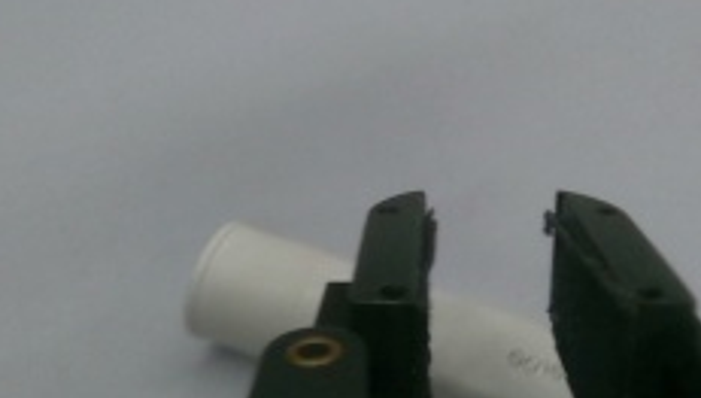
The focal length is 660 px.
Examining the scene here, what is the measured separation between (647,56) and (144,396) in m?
0.157

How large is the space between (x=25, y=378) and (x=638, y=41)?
0.585 ft

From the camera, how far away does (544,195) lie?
160 mm

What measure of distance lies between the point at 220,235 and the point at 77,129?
0.225 ft

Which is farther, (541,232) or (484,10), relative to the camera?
(484,10)

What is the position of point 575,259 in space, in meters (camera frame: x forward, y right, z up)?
(0.088, 0.031, -0.008)

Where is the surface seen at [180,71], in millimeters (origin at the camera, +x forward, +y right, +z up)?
(190, -47, 35)

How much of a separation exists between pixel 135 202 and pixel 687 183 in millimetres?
138

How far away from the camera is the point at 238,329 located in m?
0.132

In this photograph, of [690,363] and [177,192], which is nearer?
[690,363]

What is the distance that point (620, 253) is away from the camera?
3.18 inches

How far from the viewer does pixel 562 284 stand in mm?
94

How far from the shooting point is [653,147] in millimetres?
165

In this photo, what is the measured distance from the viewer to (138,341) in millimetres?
149

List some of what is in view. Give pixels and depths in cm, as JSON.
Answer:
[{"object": "white tube", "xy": [474, 366], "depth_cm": 12.7}]

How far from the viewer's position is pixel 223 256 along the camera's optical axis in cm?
13.3

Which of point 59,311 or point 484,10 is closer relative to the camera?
point 59,311

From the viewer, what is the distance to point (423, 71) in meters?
0.184
